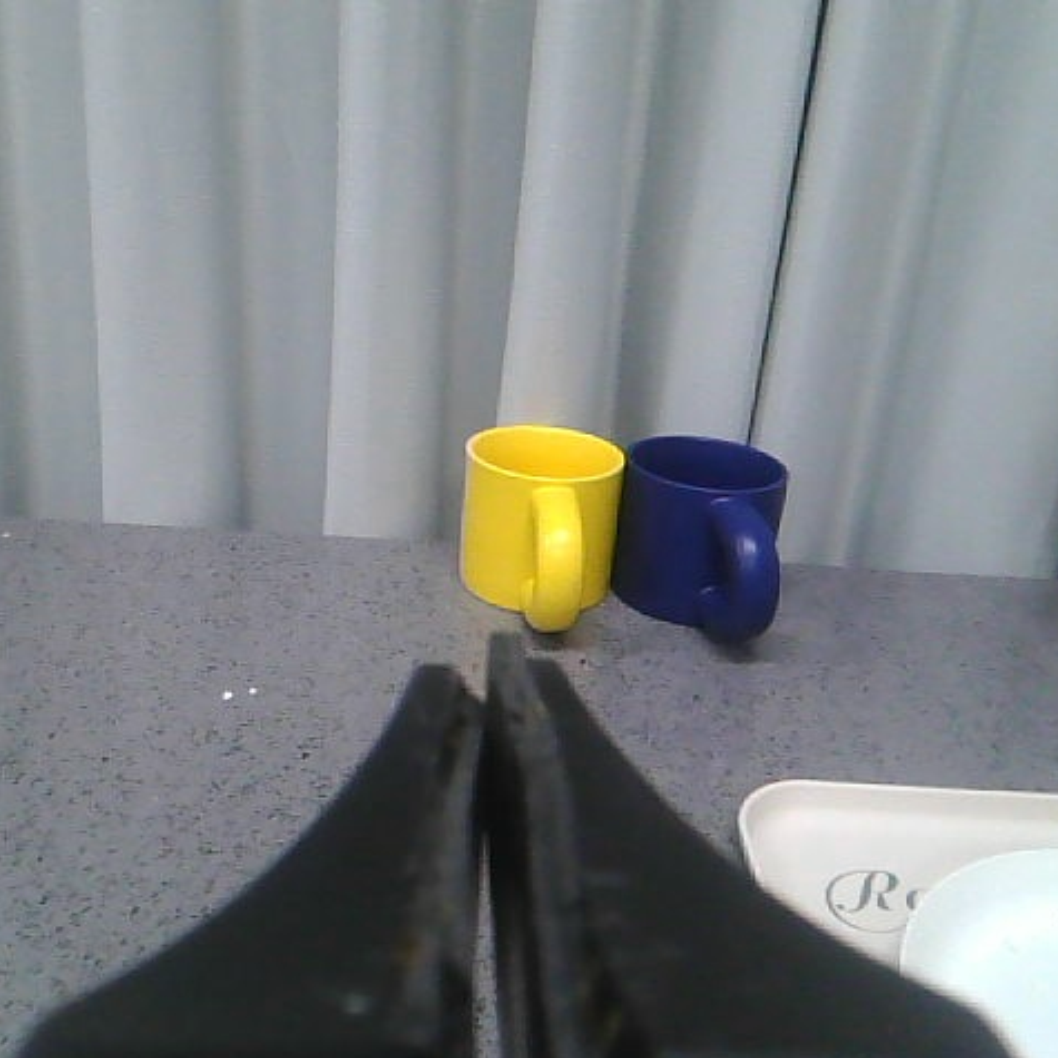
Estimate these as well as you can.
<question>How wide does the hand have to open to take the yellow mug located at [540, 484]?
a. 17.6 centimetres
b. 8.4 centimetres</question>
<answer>b. 8.4 centimetres</answer>
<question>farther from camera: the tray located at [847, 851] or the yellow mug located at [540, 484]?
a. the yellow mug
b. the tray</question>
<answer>a. the yellow mug</answer>
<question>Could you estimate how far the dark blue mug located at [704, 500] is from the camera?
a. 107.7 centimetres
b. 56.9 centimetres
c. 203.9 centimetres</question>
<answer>b. 56.9 centimetres</answer>
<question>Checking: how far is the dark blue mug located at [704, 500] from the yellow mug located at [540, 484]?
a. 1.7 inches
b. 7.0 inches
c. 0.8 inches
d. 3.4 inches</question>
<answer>d. 3.4 inches</answer>
